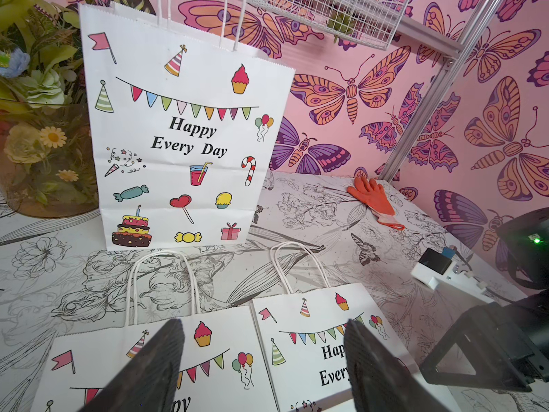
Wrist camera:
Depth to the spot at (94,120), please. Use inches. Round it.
Maybe 9 inches.
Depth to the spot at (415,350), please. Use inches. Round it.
Maybe 14 inches.
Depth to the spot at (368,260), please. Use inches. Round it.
Maybe 19 inches.
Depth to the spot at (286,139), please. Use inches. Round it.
Maybe 26 inches.
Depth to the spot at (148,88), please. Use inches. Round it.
Maybe 9 inches.
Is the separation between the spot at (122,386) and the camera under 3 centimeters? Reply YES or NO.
NO
